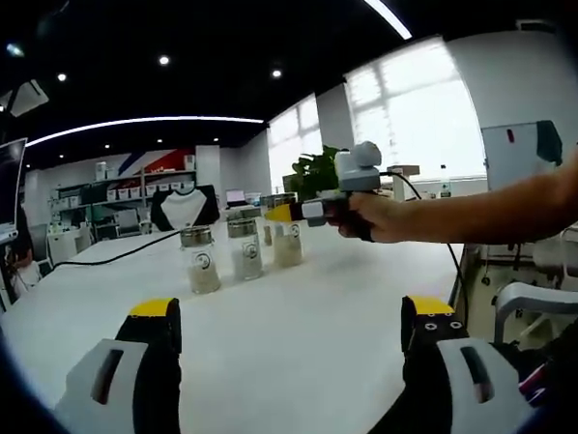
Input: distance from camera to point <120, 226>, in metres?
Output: 3.074 m
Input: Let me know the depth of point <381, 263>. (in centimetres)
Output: 29.2 cm
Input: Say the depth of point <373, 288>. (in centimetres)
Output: 21.7 cm
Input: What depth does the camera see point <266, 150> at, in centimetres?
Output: 455.8 cm
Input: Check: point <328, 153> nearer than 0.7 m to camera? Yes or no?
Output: no
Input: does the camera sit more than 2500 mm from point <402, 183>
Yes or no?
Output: no
